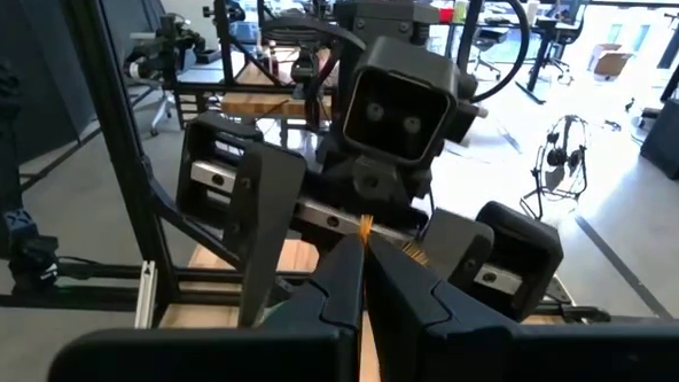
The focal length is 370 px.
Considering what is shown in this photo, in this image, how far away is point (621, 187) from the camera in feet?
9.14

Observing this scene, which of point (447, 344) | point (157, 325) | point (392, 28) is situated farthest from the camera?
point (157, 325)

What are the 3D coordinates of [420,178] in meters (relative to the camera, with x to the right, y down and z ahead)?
(0.040, -0.006, 0.185)

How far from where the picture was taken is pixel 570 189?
2578 mm

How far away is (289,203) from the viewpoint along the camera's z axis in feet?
0.50

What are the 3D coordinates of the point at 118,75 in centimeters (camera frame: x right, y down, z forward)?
(-27.6, -14.5, 45.9)

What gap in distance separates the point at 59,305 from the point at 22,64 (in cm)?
260.6

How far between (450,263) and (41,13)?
329.9cm

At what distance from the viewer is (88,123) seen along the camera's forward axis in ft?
10.14

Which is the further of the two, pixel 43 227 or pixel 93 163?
pixel 93 163

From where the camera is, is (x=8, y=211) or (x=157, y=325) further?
(x=157, y=325)

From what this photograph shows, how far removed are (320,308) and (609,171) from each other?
11.935ft

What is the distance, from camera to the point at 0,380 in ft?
4.42

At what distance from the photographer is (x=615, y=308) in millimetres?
1829

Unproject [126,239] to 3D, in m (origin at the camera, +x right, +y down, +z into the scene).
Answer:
(-1.173, 0.266, 2.034)

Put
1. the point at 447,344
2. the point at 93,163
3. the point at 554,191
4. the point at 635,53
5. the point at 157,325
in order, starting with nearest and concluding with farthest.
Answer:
the point at 447,344 → the point at 157,325 → the point at 554,191 → the point at 93,163 → the point at 635,53

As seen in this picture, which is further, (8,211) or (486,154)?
(486,154)

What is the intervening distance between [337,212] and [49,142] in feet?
11.21

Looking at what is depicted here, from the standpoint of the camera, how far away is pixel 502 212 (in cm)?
17.7

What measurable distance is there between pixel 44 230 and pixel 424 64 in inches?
101.56

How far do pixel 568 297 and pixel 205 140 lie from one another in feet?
2.44

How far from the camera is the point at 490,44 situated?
14.941ft

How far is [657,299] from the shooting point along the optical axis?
6.165 feet
